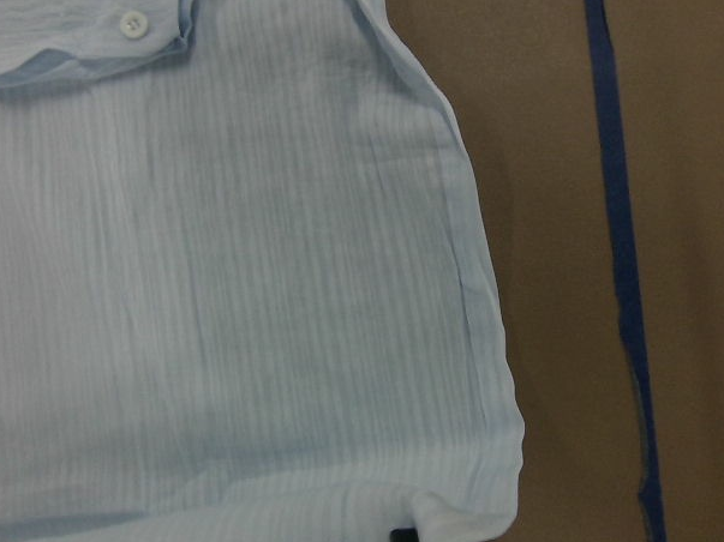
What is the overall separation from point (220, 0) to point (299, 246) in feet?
0.389

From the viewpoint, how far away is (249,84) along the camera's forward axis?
0.250 metres

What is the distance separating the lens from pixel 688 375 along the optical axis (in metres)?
0.222

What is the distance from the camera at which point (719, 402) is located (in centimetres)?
22.0

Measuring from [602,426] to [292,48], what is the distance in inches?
8.22

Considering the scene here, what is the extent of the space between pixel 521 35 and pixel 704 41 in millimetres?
74

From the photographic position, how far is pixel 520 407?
230 millimetres

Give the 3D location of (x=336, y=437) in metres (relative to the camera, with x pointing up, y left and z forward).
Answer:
(-0.072, 0.011, 0.241)

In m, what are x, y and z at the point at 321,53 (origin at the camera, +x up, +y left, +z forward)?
(0.096, 0.018, 0.244)

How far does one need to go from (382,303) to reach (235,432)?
8.6 cm

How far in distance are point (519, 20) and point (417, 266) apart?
0.114 m

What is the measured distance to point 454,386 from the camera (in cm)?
23.4

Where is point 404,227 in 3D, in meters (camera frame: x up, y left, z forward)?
(0.019, -0.018, 0.237)

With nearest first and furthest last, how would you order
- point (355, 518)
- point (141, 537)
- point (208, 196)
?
1. point (355, 518)
2. point (141, 537)
3. point (208, 196)

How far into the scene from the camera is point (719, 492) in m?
0.219

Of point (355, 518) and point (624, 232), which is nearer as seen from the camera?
point (355, 518)

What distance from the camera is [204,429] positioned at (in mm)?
249

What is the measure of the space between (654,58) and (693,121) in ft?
0.101

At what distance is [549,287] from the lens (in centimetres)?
23.1

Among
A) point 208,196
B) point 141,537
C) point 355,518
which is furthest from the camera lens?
point 208,196

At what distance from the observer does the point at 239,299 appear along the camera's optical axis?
0.248m

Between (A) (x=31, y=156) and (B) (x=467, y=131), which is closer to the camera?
(B) (x=467, y=131)
